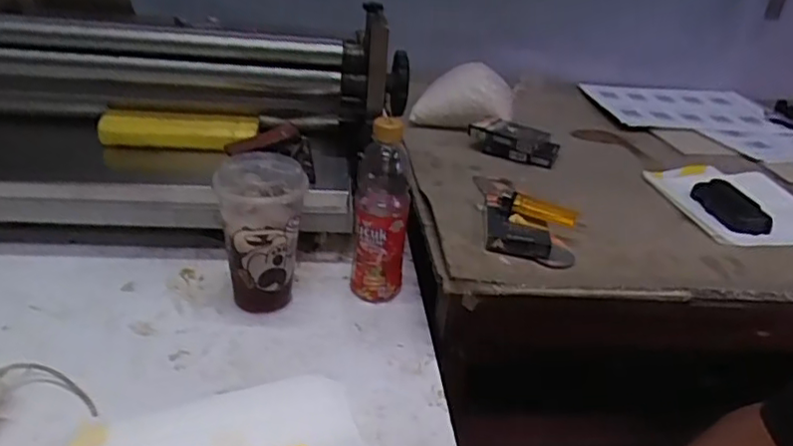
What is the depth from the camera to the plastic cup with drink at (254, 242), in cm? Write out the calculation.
Edges: (250, 152), (279, 309)
Physical size parallel to the image plane ≈ 16.0 cm
Size in pixels = √((279 - 250)² + (309 - 152)²) = 160 px
Focal length ≈ 620 px
Distance = focal length · physical size / size in pixels = 620 · 16.0 / 160 = 62.0 cm
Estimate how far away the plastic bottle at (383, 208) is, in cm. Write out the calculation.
Edges: (386, 114), (375, 302)
Physical size parallel to the image plane ≈ 19.7 cm
Size in pixels = √((386 - 375)² + (302 - 114)²) = 188 px
Distance = focal length · physical size / size in pixels = 620 · 19.7 / 188 = 65.0 cm
